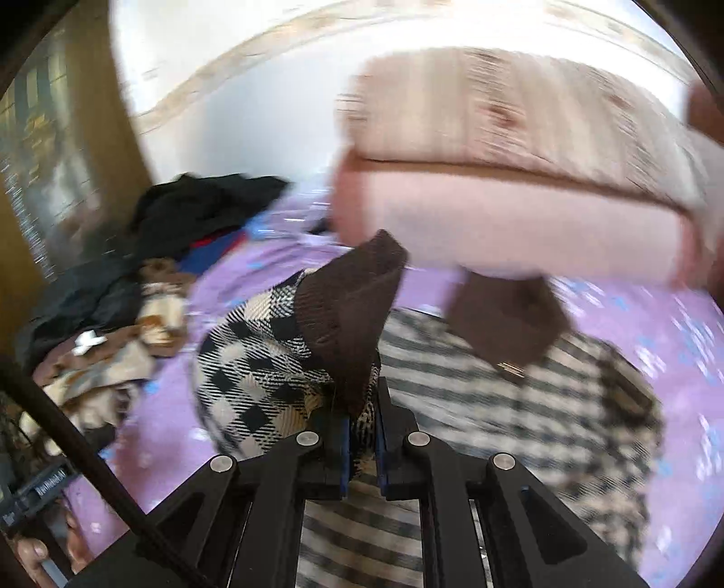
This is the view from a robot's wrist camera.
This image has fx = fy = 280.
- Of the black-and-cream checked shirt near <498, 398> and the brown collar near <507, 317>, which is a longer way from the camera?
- the brown collar
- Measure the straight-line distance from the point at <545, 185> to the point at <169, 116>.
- around 1240 mm
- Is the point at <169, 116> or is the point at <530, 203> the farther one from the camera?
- the point at <169, 116>
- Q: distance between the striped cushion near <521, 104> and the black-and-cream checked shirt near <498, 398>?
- around 442 mm
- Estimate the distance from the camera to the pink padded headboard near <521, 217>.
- around 374 mm
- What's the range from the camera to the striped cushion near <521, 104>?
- around 297 mm
